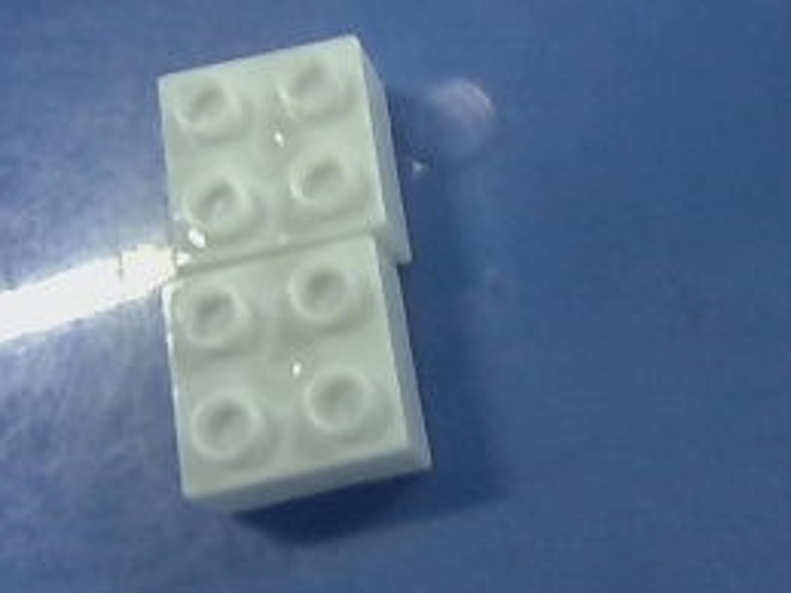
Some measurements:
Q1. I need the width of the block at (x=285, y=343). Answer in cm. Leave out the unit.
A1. 3.4

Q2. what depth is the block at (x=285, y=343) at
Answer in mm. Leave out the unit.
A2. 204

